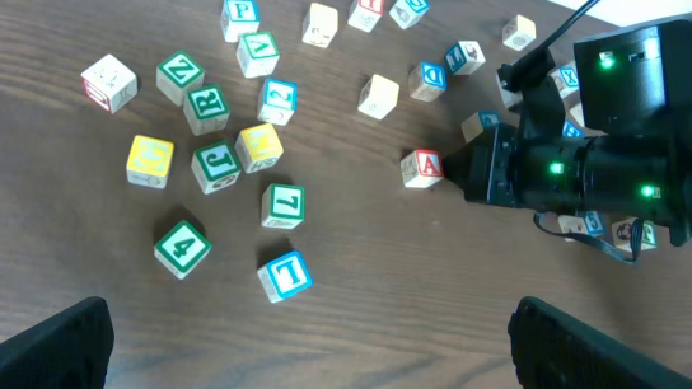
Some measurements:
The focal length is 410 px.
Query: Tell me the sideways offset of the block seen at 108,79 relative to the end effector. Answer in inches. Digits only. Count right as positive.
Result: -6.4
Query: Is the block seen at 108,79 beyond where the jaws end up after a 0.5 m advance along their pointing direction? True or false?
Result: false
